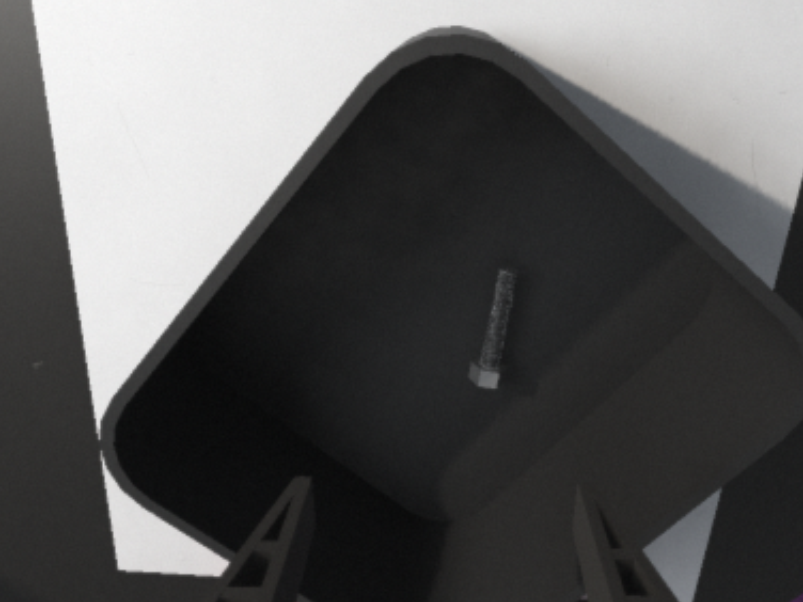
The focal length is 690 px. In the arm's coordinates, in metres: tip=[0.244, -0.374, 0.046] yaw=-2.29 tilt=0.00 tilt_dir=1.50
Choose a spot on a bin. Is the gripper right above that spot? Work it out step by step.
Bin: pixel (404, 331)
Spot straight below the gripper: (447, 311)
Gap right in the image ≈ -0.016 m
Gap up in the image ≈ -0.009 m
Image right, in the arm's axes = (cos(yaw), sin(yaw)) = (cos(-2.29), sin(-2.29)) = (-0.659, -0.752)
Image up, in the arm's axes = (-sin(yaw), cos(yaw)) = (0.752, -0.659)
Move = gap right * image right + gap up * image up = -0.016 * (-0.659, -0.752) + (-0.009) * (0.752, -0.659) = (0.004, 0.018) m
Goal = tip + move = (0.244, -0.374) + (0.004, 0.018) = (0.248, -0.356) m
Distance to move = sqrt(0.004^2 + 0.018^2) = 0.018 m
Lined up (within 0.02 m)? 0.018 < 0.02, so yes
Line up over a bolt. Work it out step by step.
Bolt: pixel (496, 334)
Spot straight below the gripper: (447, 311)
Gap right in the image ≈ 0.020 m
Gap up in the image ≈ -0.004 m
Image right, in the arm's axes = (cos(yaw), sin(yaw)) = (cos(-2.29), sin(-2.29)) = (-0.659, -0.752)
Image up, in the arm's axes = (-sin(yaw), cos(yaw)) = (0.752, -0.659)
Move = gap right * image right + gap up * image up = 0.020 * (-0.659, -0.752) + (-0.004) * (0.752, -0.659) = (-0.016, -0.012) m
Goal = tip + move = (0.244, -0.374) + (-0.016, -0.012) = (0.228, -0.386) m
Distance to move = sqrt((-0.016)^2 + (-0.012)^2) = 0.02000 m
Already lined up (within 0.02 m)? 0.02000 >= 0.02, so no
